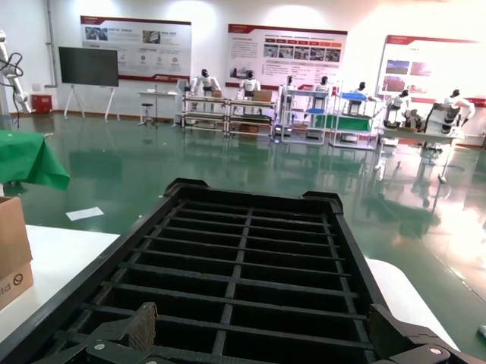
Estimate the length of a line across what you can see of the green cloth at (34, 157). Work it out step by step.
Real size ≈ 31.0 cm
Edges: (32, 182), (36, 133)
Size in pixels = √((36 − 32)² + (182 − 133)²) = 49 px
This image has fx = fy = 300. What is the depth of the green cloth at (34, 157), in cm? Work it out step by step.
Depth = focal length × real size / size in pixels = 300 × 31.0 / 49 = 189.8 cm
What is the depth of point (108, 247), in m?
0.386
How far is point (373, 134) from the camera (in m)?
6.774
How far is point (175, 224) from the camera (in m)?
0.533
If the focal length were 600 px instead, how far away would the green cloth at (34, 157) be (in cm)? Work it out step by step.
Depth = focal length × real size / size in pixels = 600 × 31.0 / 49 = 379.6 cm
